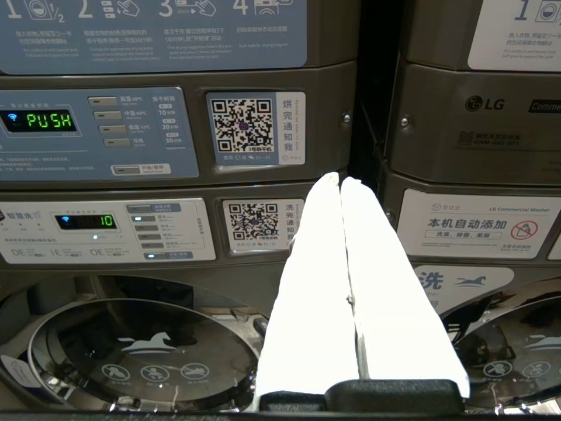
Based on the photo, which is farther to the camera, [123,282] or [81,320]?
[81,320]

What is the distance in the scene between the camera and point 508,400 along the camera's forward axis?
0.79m

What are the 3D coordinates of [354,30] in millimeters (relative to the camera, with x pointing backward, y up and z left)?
(-370, 174, -72)

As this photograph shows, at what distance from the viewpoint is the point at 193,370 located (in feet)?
2.45

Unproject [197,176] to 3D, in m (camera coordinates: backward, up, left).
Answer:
(-0.445, 0.038, 0.093)

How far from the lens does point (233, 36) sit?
1.154 feet

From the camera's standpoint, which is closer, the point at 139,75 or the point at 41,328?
the point at 139,75

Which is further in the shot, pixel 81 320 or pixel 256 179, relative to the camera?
pixel 81 320

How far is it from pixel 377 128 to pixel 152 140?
0.856ft

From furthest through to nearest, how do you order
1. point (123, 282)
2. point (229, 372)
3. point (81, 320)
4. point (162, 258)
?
point (229, 372), point (81, 320), point (123, 282), point (162, 258)

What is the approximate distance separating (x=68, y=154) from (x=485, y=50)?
1.428 ft

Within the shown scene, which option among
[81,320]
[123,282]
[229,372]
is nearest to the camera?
[123,282]

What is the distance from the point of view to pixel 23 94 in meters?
0.39

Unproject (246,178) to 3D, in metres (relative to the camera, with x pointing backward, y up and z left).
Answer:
(-0.450, 0.036, 0.037)

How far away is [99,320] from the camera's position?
2.173 ft

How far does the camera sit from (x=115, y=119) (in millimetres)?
401

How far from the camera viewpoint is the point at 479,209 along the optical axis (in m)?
0.46

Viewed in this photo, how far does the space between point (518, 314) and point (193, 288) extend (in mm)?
531

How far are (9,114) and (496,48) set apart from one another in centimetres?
47.8

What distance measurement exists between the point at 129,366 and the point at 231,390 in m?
0.21

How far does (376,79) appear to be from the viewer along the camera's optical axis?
438 mm

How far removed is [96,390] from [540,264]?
847 millimetres

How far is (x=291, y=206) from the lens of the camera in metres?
0.48
